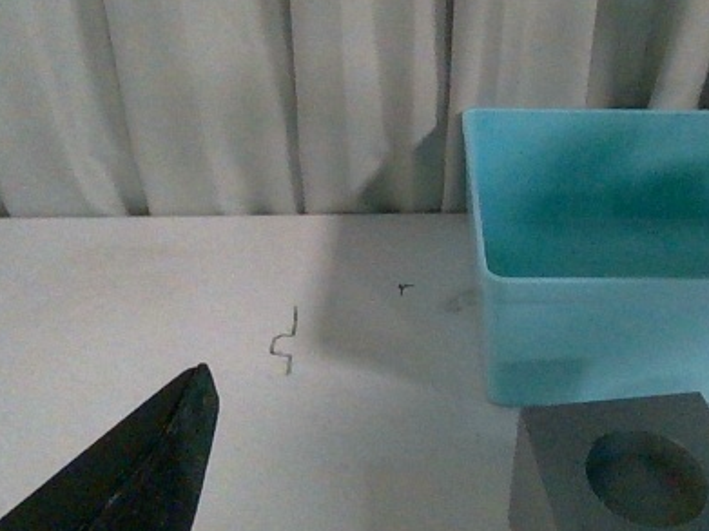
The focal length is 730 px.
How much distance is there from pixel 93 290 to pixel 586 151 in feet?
1.317

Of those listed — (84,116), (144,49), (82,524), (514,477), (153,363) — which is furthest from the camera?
(84,116)

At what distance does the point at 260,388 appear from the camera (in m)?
0.471

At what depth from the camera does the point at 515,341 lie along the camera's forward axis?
0.403m

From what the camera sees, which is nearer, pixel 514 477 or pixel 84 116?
pixel 514 477

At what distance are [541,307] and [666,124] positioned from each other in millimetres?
268

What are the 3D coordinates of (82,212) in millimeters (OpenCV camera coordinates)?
(-234, -46, 650)

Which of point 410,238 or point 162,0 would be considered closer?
point 162,0

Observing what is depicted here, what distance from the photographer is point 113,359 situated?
0.503 meters

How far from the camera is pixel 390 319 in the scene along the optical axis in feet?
1.699

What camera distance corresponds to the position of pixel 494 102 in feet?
1.845

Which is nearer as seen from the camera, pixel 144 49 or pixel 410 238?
pixel 144 49

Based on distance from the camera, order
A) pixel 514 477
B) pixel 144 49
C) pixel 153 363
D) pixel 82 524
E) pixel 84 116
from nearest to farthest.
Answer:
1. pixel 82 524
2. pixel 514 477
3. pixel 153 363
4. pixel 144 49
5. pixel 84 116

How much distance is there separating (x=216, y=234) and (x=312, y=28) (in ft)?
0.644

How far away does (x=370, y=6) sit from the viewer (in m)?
0.519

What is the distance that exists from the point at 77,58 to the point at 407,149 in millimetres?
264

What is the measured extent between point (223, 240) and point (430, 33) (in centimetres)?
23.9

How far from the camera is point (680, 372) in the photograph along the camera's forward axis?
40.9 centimetres

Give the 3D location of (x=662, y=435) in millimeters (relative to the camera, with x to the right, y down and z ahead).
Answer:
(136, 76, 312)

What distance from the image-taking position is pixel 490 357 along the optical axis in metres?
0.419

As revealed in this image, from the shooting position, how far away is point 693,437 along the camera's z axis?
1.018ft

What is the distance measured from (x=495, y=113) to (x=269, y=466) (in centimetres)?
31.7

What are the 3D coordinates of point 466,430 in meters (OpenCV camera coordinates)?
(0.067, 0.097, 0.429)
